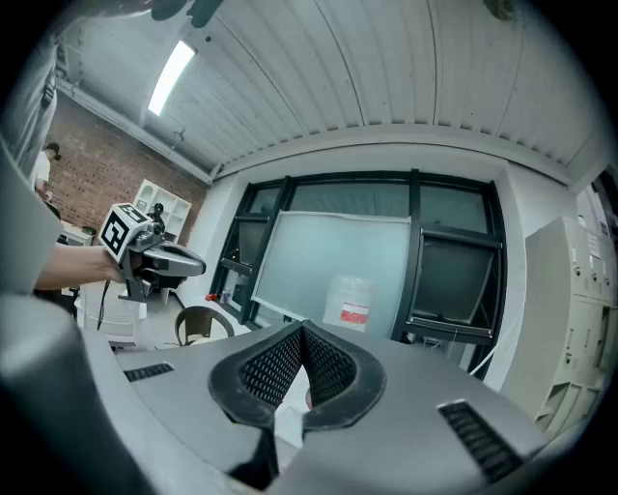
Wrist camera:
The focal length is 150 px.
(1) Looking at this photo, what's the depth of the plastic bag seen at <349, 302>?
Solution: approximately 0.7 m
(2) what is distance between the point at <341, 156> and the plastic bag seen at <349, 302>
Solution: approximately 1.5 m
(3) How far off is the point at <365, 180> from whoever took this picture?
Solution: approximately 1.6 m
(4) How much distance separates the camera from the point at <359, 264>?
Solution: approximately 1.3 m
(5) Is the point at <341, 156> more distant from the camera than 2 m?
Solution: no
